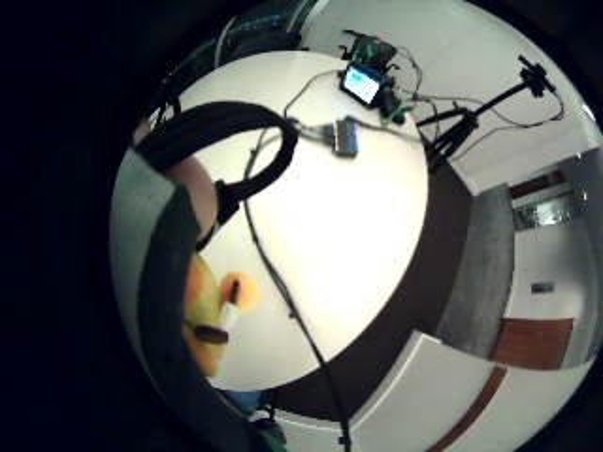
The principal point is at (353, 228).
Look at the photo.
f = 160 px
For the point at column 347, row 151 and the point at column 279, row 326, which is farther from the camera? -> The point at column 347, row 151 is further.
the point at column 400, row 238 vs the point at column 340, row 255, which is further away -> The point at column 400, row 238, it's more distant.
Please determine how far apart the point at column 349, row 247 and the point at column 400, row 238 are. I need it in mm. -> Just about 101 mm.
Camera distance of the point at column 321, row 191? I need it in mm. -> Roughly 243 mm from the viewpoint.
